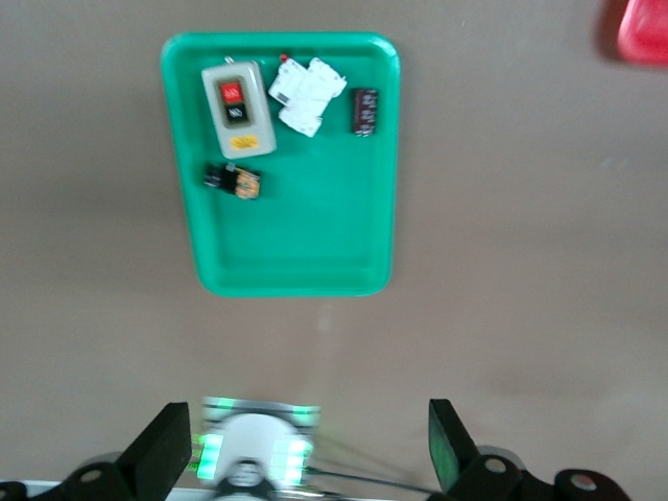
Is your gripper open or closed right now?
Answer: It's open.
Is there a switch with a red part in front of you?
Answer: Yes, there is.
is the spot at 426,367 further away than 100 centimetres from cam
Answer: no
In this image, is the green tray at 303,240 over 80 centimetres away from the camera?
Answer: no
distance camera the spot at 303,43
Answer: approximately 42.4 centimetres
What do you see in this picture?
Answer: A green tray holding a grey switch box, a white plastic part and two small dark components sits on a plain brownish-grey surface, with a red object in the top right corner and black gripper fingers at the bottom.
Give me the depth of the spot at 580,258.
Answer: approximately 57.9 centimetres
